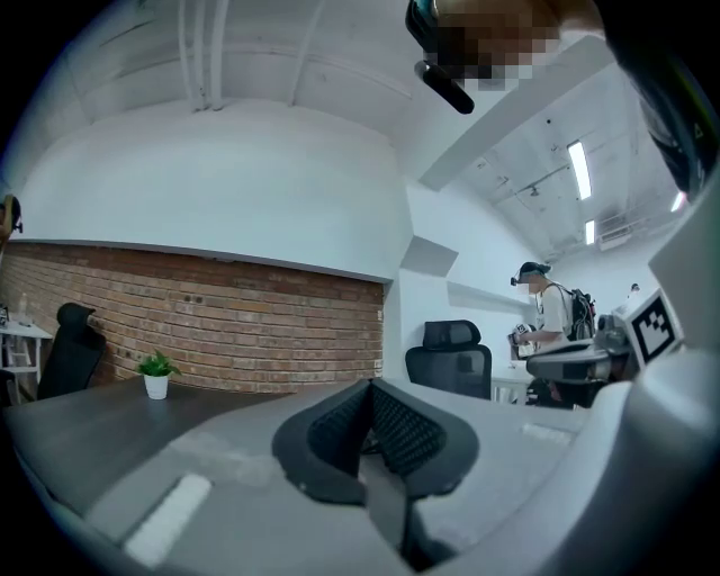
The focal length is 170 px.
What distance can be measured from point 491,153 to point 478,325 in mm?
2098

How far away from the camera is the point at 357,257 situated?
36.94 inches

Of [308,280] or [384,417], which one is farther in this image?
[308,280]

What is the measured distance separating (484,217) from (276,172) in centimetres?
249.3

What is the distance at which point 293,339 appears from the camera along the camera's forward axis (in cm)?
81.6

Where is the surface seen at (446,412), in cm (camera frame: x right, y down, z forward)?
(3.6, 5.4, 6.1)

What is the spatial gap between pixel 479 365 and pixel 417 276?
0.63 metres

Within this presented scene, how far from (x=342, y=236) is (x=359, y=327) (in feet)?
1.77

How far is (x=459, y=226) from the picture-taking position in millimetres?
1535

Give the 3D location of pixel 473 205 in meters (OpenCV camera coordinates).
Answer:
(1.460, -1.138, 1.904)

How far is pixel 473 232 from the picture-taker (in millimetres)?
1660

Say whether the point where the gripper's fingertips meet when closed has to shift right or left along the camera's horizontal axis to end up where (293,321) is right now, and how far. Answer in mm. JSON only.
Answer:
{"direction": "left", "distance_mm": 377}

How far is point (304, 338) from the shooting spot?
0.84 metres

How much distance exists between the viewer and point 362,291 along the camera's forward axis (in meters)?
1.05

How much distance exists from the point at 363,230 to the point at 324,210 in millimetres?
261

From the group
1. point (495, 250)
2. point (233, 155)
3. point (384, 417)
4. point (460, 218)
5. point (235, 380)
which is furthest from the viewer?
point (495, 250)

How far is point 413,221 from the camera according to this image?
902 millimetres

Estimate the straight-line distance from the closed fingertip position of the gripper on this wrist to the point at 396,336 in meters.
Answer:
0.85

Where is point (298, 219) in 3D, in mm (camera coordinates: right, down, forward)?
(-350, -377, 838)

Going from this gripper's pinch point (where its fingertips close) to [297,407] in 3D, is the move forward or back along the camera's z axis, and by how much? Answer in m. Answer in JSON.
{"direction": "back", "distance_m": 0.036}

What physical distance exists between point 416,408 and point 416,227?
0.96m

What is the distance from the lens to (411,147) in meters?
1.12

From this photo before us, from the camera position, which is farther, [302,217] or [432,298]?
[432,298]

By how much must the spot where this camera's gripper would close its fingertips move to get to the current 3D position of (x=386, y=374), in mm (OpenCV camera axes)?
(126, 448, 834)

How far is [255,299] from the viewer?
0.78m

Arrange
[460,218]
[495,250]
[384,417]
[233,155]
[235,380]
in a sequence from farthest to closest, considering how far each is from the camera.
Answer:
[495,250] → [460,218] → [233,155] → [235,380] → [384,417]
